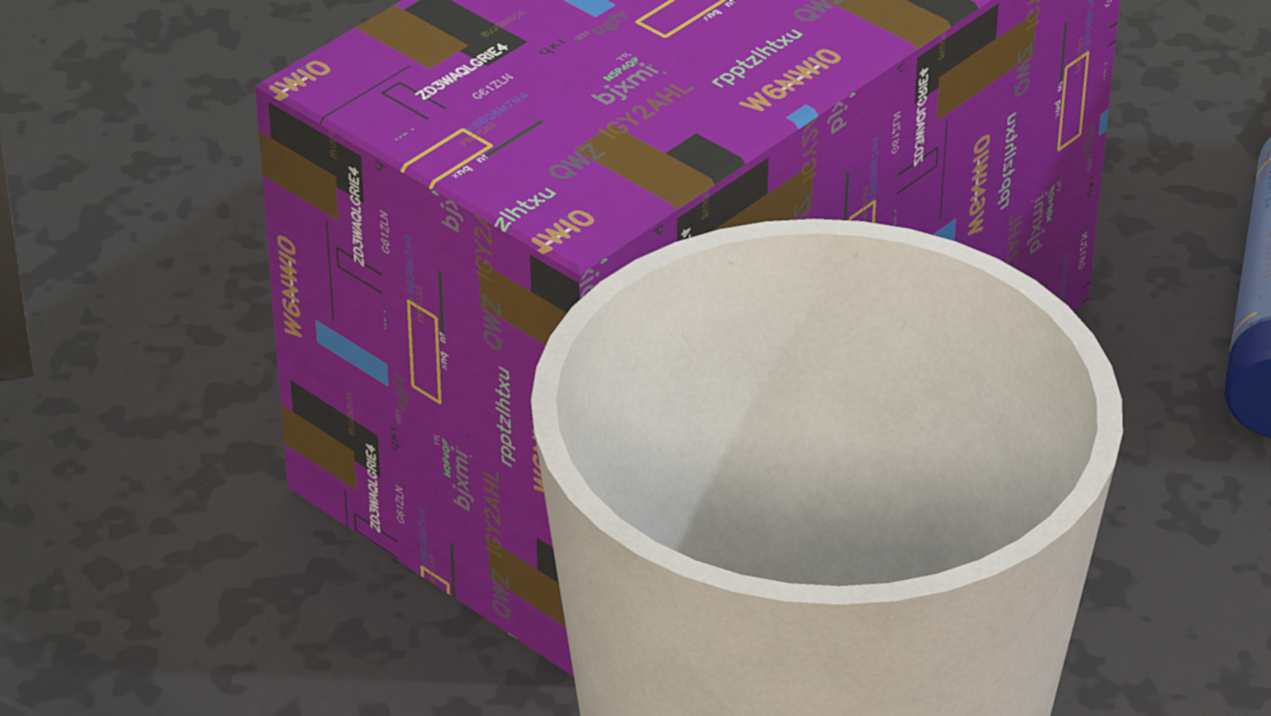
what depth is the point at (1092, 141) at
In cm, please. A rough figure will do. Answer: about 59 centimetres
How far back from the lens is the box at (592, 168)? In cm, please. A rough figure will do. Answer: about 51 centimetres
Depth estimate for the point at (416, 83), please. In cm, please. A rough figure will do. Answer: about 53 centimetres
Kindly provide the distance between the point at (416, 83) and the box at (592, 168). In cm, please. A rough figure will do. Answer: about 3 centimetres
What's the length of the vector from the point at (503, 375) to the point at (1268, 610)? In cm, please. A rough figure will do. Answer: about 13 centimetres
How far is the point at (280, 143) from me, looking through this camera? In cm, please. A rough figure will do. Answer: about 53 centimetres
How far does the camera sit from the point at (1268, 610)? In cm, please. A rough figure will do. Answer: about 56 centimetres
